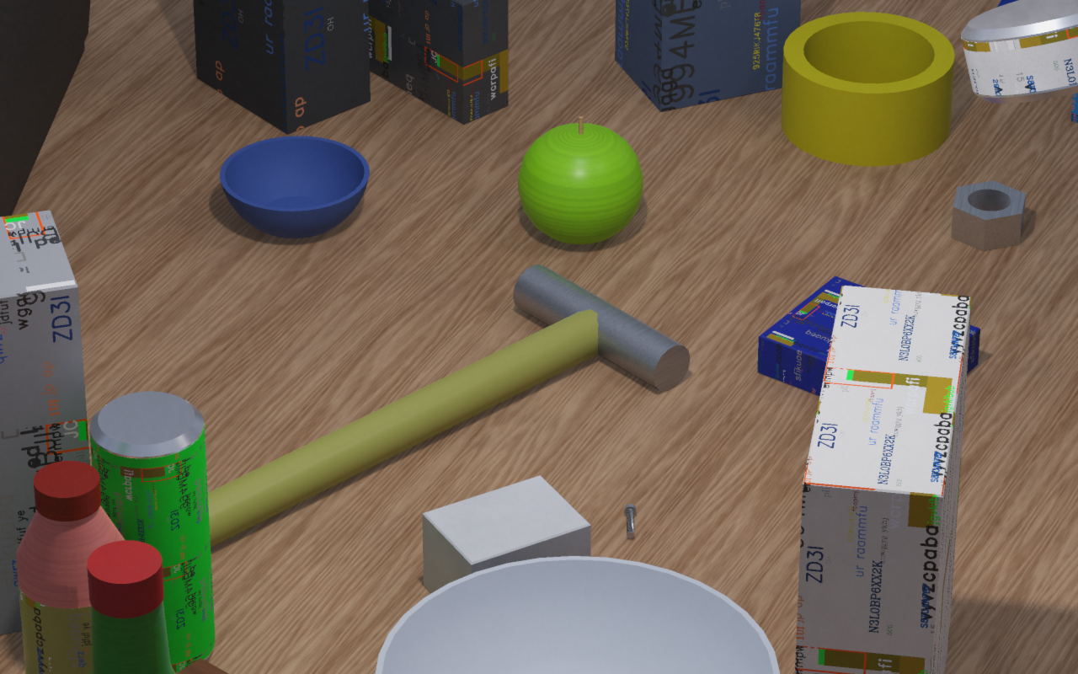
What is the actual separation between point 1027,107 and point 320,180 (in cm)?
42.6

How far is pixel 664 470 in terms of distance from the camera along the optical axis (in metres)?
2.12

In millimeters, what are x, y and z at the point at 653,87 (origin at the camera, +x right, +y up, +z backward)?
(67, 147, -2437)

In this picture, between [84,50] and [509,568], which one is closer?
[509,568]

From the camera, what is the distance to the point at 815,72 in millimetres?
2377

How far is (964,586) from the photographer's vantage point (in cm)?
203.4

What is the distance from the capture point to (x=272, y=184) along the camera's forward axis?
2344 mm

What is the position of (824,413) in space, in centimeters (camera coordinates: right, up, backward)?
(12.5, -3.3, -180.9)

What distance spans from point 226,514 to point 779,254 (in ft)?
1.33

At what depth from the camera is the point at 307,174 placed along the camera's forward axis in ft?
7.70

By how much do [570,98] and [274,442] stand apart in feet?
1.31

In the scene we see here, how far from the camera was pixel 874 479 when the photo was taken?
69.51 inches

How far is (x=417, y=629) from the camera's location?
1936 millimetres

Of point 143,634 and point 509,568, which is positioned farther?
point 509,568

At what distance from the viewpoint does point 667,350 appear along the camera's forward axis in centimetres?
216.7

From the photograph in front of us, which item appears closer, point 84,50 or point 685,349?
point 685,349

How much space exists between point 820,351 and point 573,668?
0.29 m
